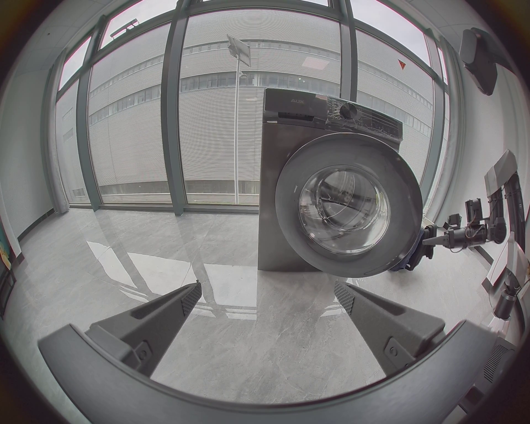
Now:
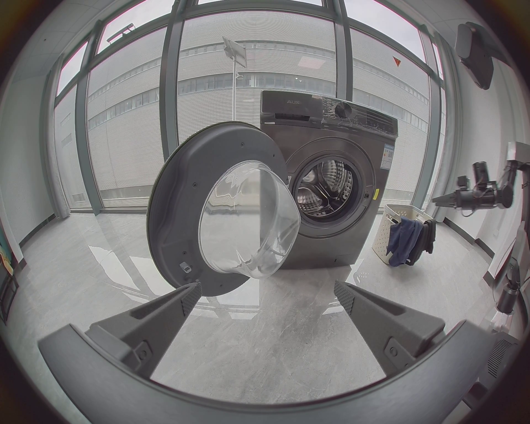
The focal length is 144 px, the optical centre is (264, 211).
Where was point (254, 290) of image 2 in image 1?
[252, 292]
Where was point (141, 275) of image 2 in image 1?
[138, 273]
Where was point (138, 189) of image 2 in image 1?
[138, 185]
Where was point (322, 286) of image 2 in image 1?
[321, 290]
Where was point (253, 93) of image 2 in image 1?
[256, 92]
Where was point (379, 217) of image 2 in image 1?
[380, 221]
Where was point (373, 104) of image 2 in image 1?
[376, 106]
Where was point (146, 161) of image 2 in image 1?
[146, 158]
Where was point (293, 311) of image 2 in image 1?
[291, 315]
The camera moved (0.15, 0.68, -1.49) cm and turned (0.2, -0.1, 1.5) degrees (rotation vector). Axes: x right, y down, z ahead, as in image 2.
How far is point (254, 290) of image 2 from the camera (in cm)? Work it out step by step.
Same point in image 1: (252, 292)
Lens distortion: too large to triangulate
Depth by eye: about 65.5 cm
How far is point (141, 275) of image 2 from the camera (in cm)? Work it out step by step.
Same point in image 1: (138, 273)
Lens distortion: too large to triangulate
Depth by eye: about 64.9 cm
